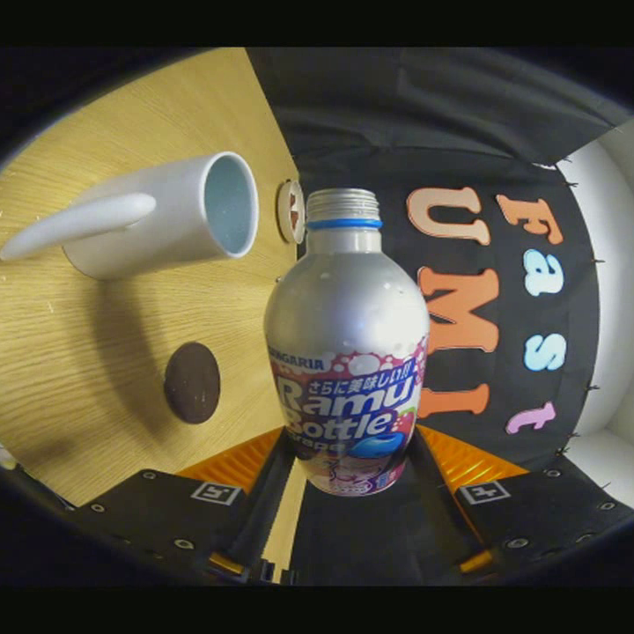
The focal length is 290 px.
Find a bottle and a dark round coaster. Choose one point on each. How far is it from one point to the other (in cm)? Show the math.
Bottle: pixel (346, 309), depth ≈ 8.4 cm
Dark round coaster: pixel (193, 368), depth ≈ 24.6 cm
Gap across the image ≈ 15.3 cm
Depth gap = 24.6 - 8.4 = 16.2 cm
Straight-line distance = sqrt(gap across the image^2 + depth gap^2) = sqrt(15.3^2 + 16.2^2) = 22.3 cm
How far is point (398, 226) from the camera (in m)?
0.751
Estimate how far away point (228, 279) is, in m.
0.329
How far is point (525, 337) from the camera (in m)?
0.768
